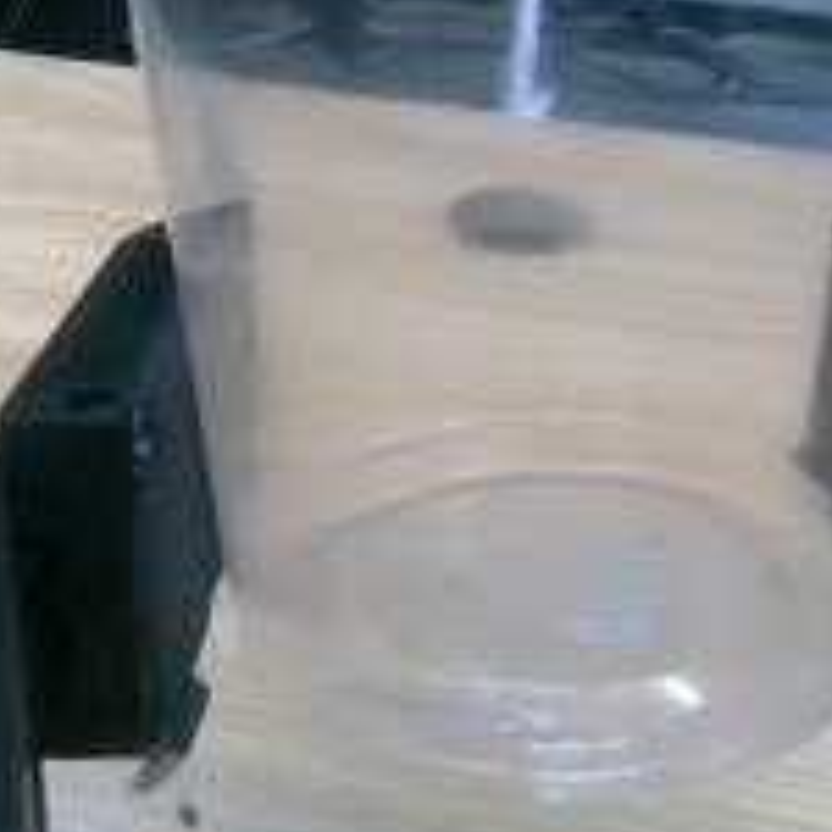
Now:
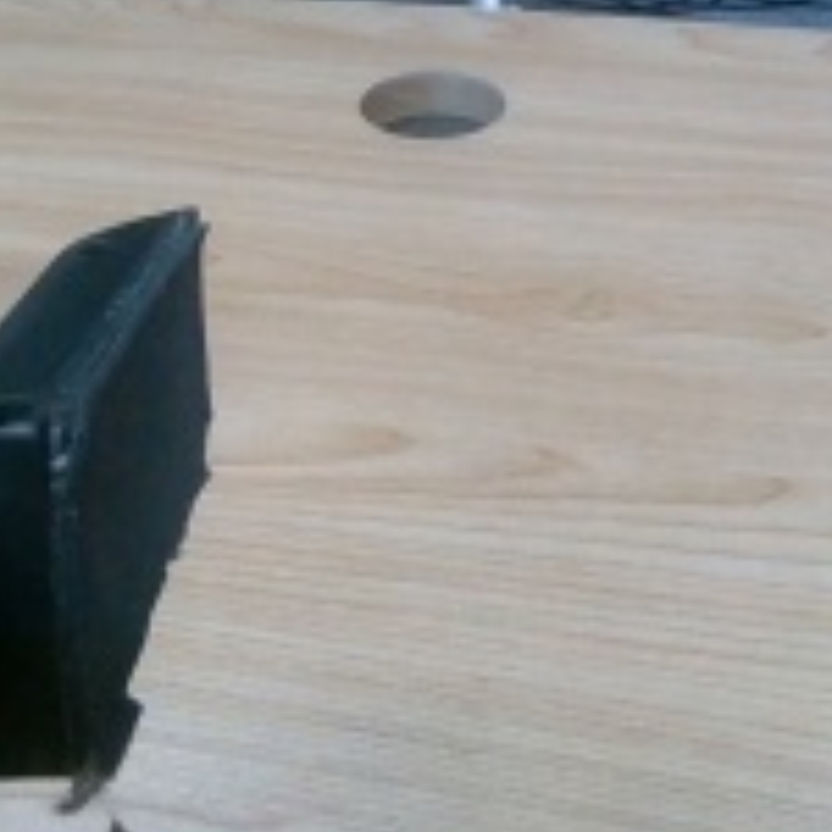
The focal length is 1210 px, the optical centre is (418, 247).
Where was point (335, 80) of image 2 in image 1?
[422, 188]
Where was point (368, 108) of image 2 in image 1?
[455, 220]
